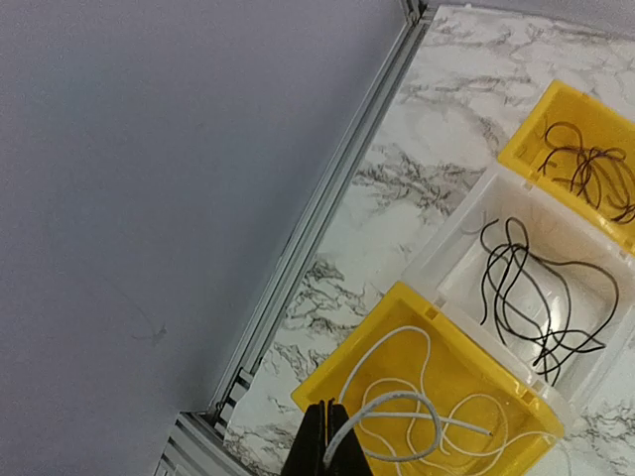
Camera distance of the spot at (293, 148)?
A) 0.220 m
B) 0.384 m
B) 0.384 m
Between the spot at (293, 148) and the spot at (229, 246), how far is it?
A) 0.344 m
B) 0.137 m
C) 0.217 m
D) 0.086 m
B) 0.137 m
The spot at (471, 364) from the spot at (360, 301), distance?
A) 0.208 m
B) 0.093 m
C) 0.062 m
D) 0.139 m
D) 0.139 m
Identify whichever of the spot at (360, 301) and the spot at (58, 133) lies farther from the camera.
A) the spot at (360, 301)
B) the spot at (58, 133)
A) the spot at (360, 301)
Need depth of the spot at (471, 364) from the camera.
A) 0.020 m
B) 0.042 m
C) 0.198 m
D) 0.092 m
C) 0.198 m
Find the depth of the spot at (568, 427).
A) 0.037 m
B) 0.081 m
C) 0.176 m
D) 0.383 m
C) 0.176 m
